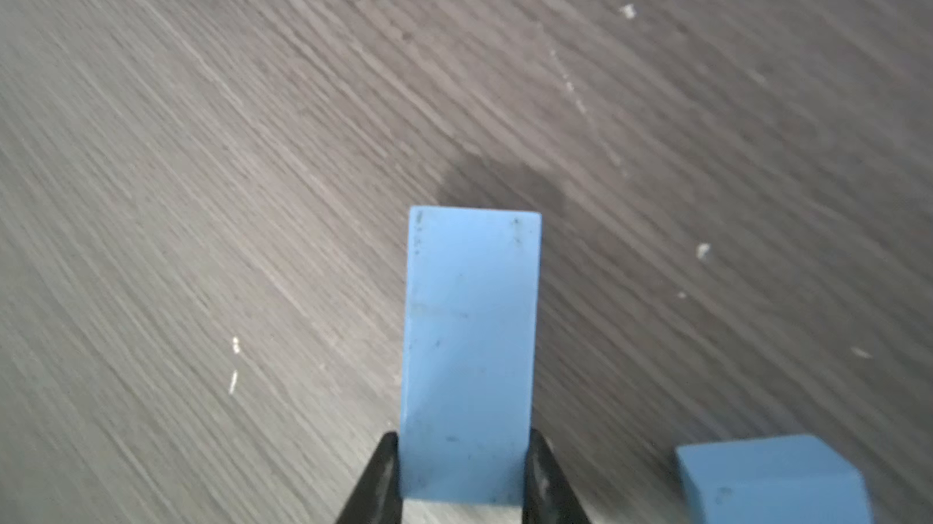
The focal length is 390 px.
Prompt: Does the width of the light blue block @ 472,271 exceed 10 millimetres?
A) No
B) Yes
Response: B

Prompt: The light blue block @ 472,271 — real length?
A) 10 millimetres
B) 18 millimetres
C) 32 millimetres
D) 57 millimetres
Response: D

Prompt: Depth reading at the light blue block @ 472,271?
A) 124 millimetres
B) 80 millimetres
Response: B

